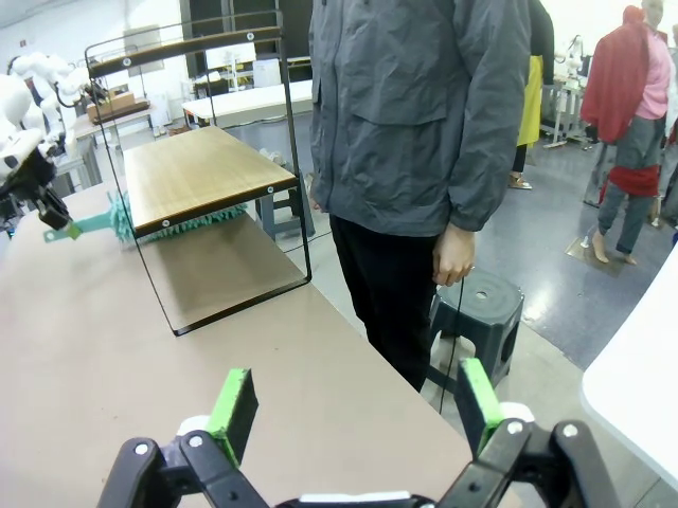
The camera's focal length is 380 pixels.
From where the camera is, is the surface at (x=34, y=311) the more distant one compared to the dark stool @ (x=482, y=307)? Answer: no
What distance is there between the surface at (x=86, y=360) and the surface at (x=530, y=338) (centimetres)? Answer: approx 159.1 cm
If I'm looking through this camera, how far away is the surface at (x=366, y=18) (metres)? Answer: 0.506 m.
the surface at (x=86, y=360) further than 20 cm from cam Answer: yes
